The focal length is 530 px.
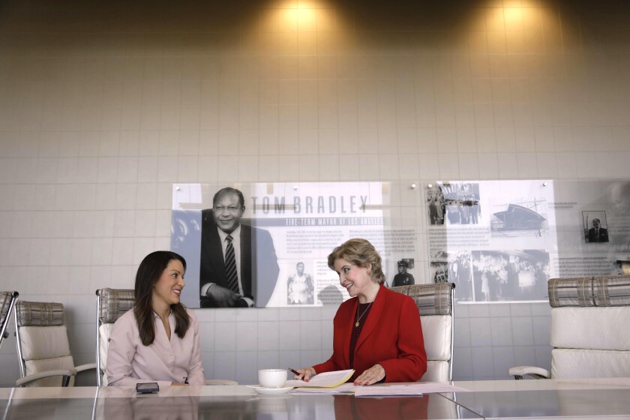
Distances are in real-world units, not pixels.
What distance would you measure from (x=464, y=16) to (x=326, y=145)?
1541 millimetres

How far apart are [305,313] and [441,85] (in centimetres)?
202

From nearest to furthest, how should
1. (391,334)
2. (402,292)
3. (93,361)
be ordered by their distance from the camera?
(391,334) → (402,292) → (93,361)

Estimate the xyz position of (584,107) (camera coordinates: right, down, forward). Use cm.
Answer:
(207, -79, 411)

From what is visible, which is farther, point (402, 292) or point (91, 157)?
point (91, 157)

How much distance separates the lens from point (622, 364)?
2.27 m

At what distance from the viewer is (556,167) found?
13.1ft

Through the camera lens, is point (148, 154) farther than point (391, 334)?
Yes

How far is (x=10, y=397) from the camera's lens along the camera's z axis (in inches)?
51.3

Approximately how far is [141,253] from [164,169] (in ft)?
2.08

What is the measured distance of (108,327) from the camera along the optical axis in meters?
2.70

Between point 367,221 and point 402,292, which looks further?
point 367,221

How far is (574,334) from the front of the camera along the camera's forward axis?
2.45m

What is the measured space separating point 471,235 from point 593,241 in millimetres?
881

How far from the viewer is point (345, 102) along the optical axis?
407 cm

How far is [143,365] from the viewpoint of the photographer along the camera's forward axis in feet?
7.32

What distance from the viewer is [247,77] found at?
4.09 metres

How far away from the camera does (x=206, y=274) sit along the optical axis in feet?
12.4

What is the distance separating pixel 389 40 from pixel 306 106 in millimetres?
864

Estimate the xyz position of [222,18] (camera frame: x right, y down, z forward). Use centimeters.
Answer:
(-73, -150, 419)

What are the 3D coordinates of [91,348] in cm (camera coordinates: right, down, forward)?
(-154, 95, 368)

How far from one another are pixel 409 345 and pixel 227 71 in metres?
2.74

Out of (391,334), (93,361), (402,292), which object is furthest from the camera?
(93,361)
